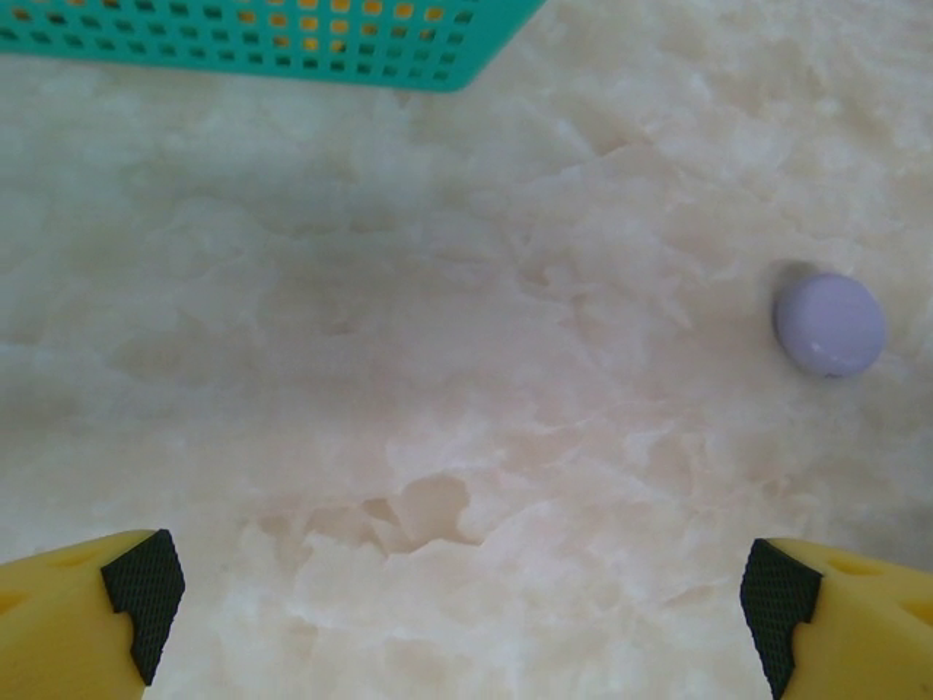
- the pale purple round disc at (x=831, y=327) camera depth: 25.3 cm
- the pale purple round disc at (x=831, y=327) lateral displacement: right 16.5 cm
